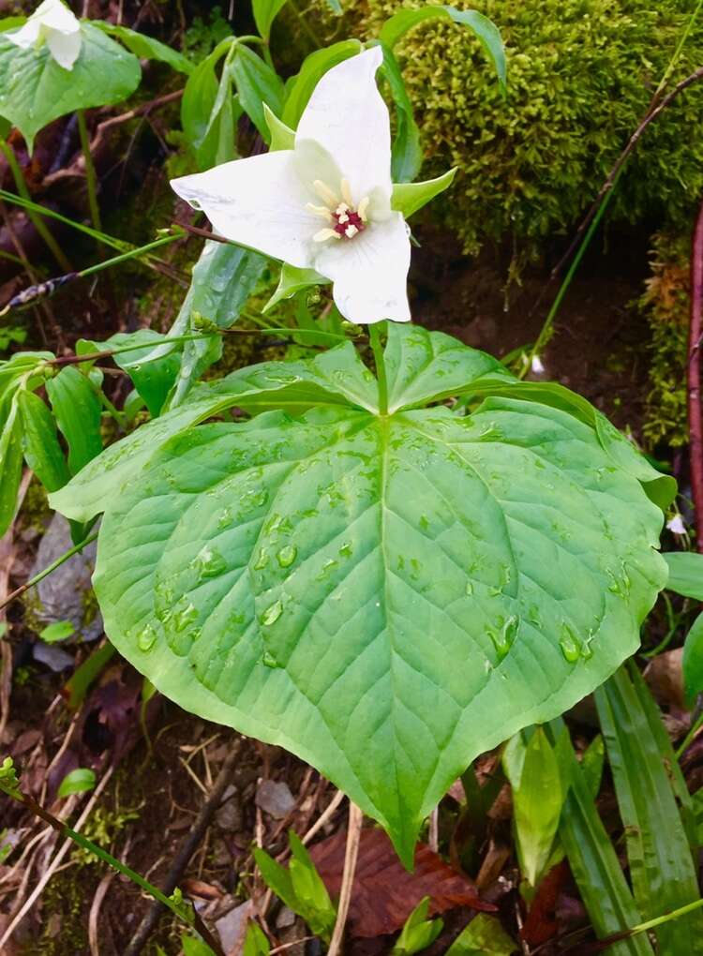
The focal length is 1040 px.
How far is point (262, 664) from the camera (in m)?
0.228
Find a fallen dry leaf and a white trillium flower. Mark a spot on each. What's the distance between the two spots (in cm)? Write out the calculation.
Fallen dry leaf: pixel (392, 883), depth ≈ 30.5 cm
White trillium flower: pixel (322, 196), depth ≈ 25.4 cm
Offset in the image plane ≈ 19.0 cm
Depth offset = 30.5 − 25.4 = 5.1 cm
Total distance = √(offset in the image plane² + depth offset²) = √(19.0² + 5.1²) = 19.7 cm
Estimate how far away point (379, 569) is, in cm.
23.0
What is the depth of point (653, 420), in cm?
38.9
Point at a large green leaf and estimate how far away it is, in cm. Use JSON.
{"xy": [378, 575], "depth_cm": 22.9}
